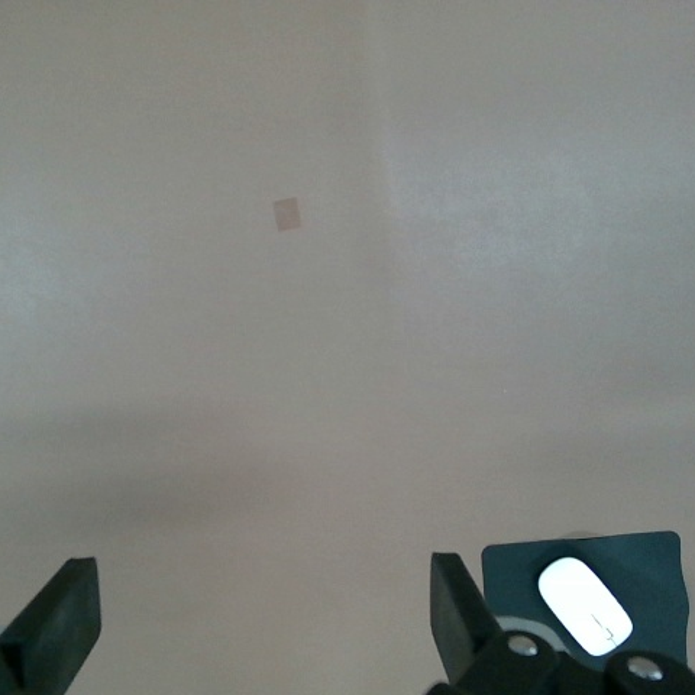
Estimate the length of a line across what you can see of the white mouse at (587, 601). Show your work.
True span ≈ 5.7 cm
Edge pixels: (562, 623), (605, 587)
Span in pixels = √((605 - 562)² + (623 - 587)²) = 56 px
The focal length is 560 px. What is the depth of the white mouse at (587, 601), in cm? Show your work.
Distance from the camera = focal length × true span / span in pixels = 560 × 5.7 / 56 = 57.0 cm
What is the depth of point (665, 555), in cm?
57.6
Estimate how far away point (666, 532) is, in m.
0.575
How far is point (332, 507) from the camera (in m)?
0.580
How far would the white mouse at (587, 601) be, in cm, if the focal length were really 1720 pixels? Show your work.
Distance from the camera = focal length × true span / span in pixels = 1720 × 5.7 / 56 = 175.1 cm
